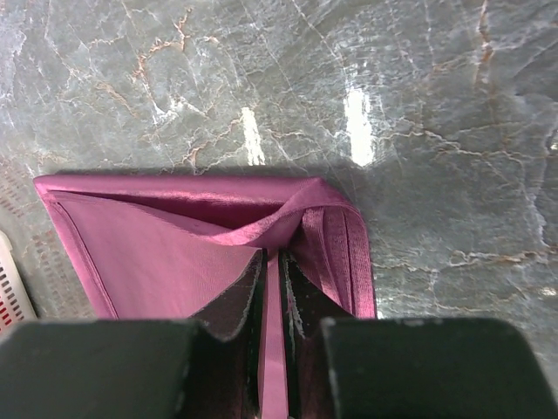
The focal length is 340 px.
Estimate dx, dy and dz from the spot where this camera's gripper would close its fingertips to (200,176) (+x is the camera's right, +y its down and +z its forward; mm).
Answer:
(-35, -37, 17)

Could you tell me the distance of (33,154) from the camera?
0.854 ft

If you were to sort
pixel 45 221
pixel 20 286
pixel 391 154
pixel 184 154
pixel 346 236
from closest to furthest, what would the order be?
pixel 391 154 → pixel 346 236 → pixel 184 154 → pixel 45 221 → pixel 20 286

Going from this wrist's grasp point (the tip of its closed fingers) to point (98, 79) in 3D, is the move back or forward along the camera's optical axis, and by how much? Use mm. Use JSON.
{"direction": "forward", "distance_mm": 29}

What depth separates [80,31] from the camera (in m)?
0.171

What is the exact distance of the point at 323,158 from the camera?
126mm

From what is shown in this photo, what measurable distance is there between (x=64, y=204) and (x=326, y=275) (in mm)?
206

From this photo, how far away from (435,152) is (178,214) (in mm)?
127

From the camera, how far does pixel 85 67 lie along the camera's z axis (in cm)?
18.1

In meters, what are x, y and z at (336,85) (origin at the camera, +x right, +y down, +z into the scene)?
(0.020, -0.041, 0.112)

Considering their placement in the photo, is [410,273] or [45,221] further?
[45,221]

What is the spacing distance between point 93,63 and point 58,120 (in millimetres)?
65

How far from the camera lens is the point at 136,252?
231 mm

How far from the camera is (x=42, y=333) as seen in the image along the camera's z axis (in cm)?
3.3

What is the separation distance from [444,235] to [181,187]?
118 millimetres

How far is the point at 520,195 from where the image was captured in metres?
0.096

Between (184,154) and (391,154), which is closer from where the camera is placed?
(391,154)

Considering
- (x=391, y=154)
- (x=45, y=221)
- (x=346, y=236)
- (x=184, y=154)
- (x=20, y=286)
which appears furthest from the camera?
(x=20, y=286)

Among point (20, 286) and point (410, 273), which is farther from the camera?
point (20, 286)

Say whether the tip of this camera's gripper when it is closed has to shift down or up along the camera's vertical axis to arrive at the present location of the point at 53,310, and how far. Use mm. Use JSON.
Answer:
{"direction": "down", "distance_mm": 101}

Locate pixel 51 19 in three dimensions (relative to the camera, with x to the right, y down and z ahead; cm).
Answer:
(-12.0, -10.1, 17.9)

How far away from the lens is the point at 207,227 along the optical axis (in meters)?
0.167

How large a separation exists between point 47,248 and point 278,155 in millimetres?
304

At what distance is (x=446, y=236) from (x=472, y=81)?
1.92 inches

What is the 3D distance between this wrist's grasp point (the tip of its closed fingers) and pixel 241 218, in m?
0.023

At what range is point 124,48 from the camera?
0.159m

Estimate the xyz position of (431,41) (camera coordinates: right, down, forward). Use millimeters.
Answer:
(42, -46, 93)
